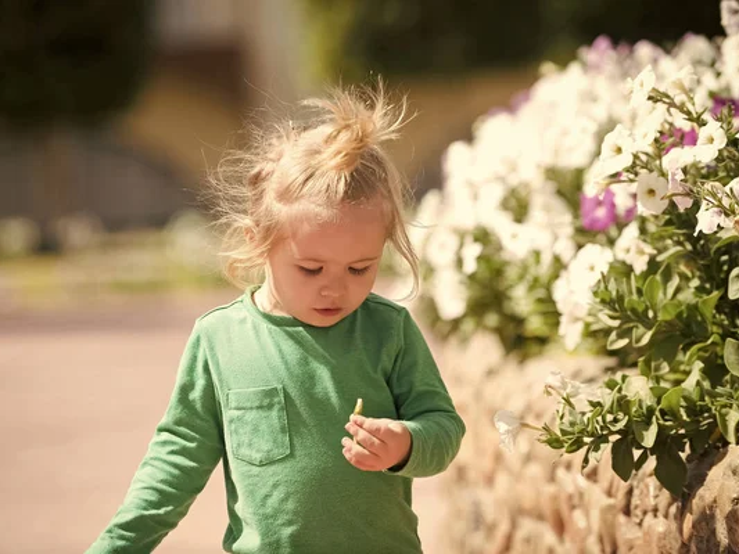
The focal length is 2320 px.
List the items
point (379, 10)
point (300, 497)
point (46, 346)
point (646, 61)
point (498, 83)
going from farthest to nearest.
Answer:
point (498, 83), point (379, 10), point (46, 346), point (646, 61), point (300, 497)

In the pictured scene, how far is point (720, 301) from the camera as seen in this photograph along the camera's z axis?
5335 millimetres

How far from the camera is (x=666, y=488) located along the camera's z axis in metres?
4.64

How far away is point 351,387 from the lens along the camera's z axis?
4301 millimetres

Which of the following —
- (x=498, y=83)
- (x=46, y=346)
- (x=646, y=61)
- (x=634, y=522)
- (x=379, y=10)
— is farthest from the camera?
(x=498, y=83)

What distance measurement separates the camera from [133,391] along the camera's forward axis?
15.4m

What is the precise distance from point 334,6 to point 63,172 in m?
8.02

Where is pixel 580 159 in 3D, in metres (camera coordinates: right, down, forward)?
(0.65, -0.36, 7.19)

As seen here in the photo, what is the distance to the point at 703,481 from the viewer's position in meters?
4.64

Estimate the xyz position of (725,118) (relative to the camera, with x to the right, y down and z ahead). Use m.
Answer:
(0.74, -0.33, 4.81)

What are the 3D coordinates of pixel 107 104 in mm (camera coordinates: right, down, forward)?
(-4577, -3015, 40483)

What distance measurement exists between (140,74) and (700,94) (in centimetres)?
3585

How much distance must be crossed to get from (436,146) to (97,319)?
24.2 meters

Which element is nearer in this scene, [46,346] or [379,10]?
[46,346]

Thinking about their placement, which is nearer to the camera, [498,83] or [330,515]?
[330,515]

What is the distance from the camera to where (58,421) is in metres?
13.6

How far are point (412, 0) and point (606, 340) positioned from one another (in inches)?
1263

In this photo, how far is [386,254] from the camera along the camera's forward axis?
16.0 meters

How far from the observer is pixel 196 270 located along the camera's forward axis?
2824 cm

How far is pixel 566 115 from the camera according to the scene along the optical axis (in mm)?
7592

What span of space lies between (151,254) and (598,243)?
28.0 m

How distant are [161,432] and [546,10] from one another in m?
33.3

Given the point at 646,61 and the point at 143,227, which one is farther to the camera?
the point at 143,227
